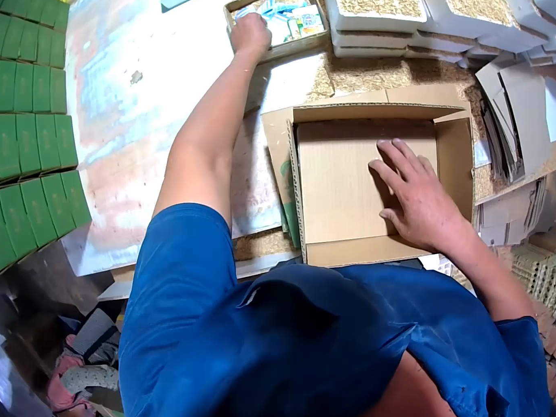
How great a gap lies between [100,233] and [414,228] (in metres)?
0.889

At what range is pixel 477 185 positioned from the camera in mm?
613

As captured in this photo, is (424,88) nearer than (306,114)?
No

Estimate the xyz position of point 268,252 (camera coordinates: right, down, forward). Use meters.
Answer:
(-0.032, 0.140, 0.790)

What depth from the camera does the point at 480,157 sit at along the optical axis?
56.7 cm

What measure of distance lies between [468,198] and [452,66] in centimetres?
46.8

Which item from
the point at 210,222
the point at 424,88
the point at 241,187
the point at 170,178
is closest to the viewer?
the point at 210,222

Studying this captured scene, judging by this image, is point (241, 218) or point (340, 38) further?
point (241, 218)

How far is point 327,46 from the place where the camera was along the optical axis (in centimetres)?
52.9

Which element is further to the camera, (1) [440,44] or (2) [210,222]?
(1) [440,44]

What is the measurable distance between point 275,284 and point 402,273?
175 mm

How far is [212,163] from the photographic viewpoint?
28.1 centimetres

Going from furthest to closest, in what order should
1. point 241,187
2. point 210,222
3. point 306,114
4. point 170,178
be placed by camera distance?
point 241,187 > point 306,114 > point 170,178 > point 210,222

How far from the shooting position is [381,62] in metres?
0.521

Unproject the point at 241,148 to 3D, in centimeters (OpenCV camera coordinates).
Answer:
(-9.3, -15.0, 60.9)

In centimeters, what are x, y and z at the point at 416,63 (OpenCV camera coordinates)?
(35.5, -38.1, 49.5)

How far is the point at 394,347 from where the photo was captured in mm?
156

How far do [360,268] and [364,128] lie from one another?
21.9 centimetres

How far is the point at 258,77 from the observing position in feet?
1.862

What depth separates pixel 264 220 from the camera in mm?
650

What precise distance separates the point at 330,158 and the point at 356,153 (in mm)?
42

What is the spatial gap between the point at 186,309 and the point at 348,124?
1.103 feet

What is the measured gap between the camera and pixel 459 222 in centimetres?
26.3
